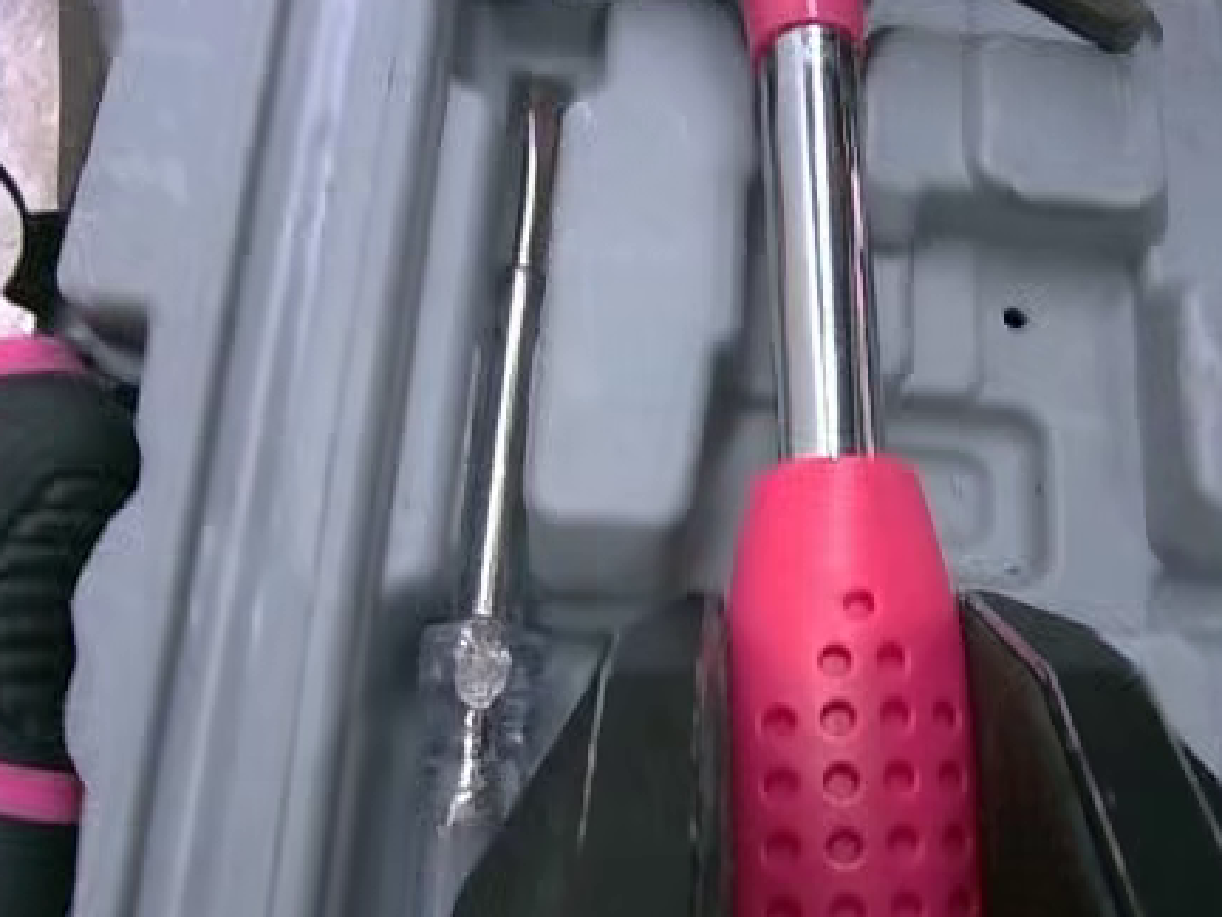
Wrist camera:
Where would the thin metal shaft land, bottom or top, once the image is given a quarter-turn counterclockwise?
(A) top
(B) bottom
(A)

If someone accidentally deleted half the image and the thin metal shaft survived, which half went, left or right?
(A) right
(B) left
(B)

